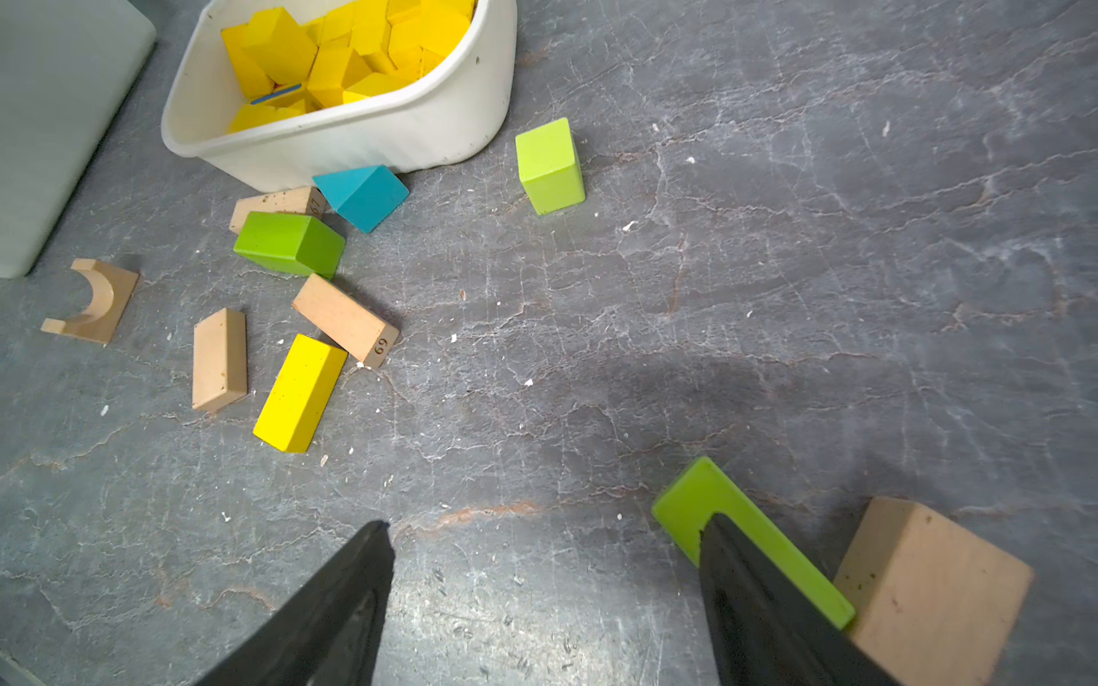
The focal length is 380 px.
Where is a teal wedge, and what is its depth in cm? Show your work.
Position in the image: (361, 192)
Edges: (335, 210), (385, 165)
Span in the image = √((385 − 335)² + (210 − 165)²) = 67 px
Actual span ≈ 4.1 cm
Distance = focal length × actual span ÷ span in the image = 380 × 4.1 ÷ 67 = 23.3 cm
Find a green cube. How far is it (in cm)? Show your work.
Position in the image: (550, 167)
Edges: (519, 176), (578, 159)
Span in the image = √((578 − 519)² + (176 − 159)²) = 61 px
Actual span ≈ 3.1 cm
Distance = focal length × actual span ÷ span in the image = 380 × 3.1 ÷ 61 = 19.3 cm
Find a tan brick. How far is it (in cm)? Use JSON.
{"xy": [347, 321], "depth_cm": 23.0}
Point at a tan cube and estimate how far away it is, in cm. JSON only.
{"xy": [933, 581], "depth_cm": 11.4}
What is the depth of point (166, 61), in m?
0.45
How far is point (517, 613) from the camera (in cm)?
17.2
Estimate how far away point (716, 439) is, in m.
0.17
